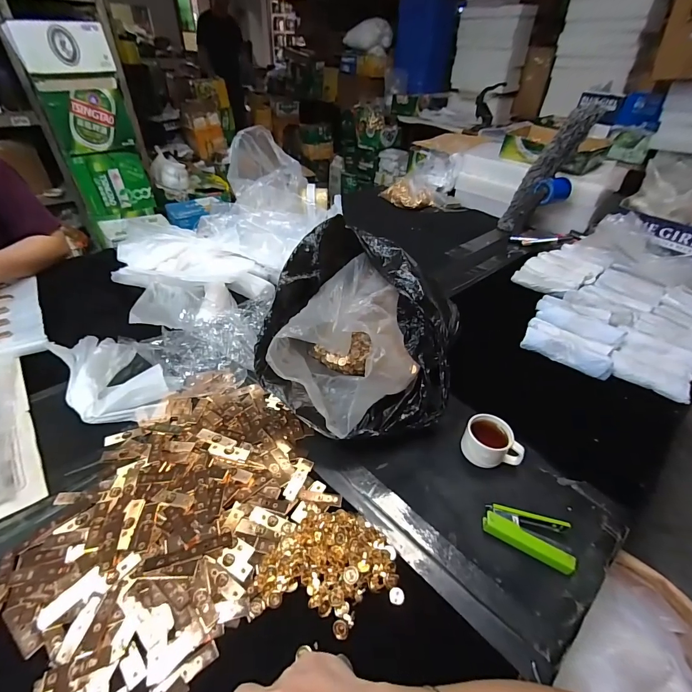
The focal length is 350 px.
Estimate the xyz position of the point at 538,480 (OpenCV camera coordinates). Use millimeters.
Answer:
(274, 190, 493)

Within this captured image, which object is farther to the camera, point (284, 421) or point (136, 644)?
point (284, 421)

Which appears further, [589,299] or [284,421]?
[589,299]

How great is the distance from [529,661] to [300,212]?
0.915m

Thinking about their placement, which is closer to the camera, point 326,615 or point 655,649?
point 326,615

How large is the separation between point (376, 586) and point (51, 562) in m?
0.363

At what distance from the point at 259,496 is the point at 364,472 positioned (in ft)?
0.477

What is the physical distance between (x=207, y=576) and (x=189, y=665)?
2.85 inches

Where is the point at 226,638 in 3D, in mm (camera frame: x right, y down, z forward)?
(-120, 294, 349)

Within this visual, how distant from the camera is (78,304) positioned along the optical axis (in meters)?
0.689

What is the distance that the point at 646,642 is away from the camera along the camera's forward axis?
55.2 cm

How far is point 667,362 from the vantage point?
64.9 cm

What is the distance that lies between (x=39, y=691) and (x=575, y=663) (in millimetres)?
671

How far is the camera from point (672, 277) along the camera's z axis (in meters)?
0.843

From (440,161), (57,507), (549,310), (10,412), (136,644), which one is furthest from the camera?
(440,161)

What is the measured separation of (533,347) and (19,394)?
3.002 feet

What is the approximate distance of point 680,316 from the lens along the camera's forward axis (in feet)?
2.531

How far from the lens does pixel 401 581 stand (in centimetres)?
39.1

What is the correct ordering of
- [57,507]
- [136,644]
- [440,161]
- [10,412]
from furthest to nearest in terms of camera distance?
[440,161], [10,412], [57,507], [136,644]

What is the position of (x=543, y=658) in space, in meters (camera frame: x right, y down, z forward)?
(0.198, 0.312, 0.347)

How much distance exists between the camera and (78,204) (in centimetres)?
179.0

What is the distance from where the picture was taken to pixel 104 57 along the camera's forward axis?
1312 millimetres

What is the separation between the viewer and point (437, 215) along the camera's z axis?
1.264 m
